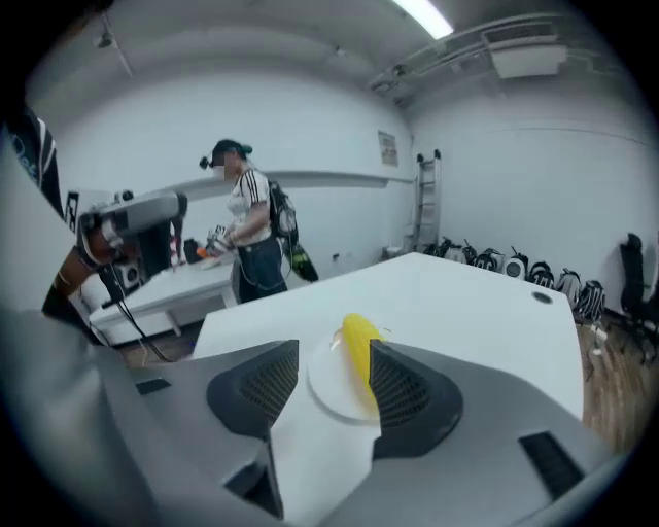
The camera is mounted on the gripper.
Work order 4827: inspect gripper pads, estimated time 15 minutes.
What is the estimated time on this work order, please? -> 15 minutes
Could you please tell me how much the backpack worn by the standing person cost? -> The photo can't show its price.
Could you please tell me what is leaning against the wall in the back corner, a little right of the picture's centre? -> It is a ladder.
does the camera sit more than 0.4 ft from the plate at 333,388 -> yes
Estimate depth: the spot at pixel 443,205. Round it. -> 7 ft
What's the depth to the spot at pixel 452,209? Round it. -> 7 ft
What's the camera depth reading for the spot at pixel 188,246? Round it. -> 3 ft
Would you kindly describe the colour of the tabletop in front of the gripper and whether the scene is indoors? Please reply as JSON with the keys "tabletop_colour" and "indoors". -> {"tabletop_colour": "white", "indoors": true}
